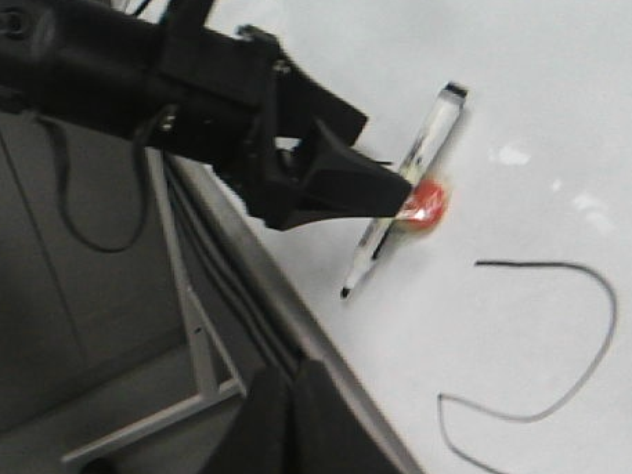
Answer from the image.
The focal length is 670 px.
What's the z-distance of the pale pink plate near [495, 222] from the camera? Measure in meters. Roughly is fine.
no pale pink plate in view
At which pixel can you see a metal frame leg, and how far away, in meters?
[203, 359], 1.3 m
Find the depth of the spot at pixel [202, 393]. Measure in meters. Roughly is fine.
~1.4 m
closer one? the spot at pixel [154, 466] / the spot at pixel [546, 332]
the spot at pixel [546, 332]
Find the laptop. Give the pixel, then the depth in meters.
laptop not visible
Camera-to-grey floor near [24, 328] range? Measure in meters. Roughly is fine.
~1.3 m
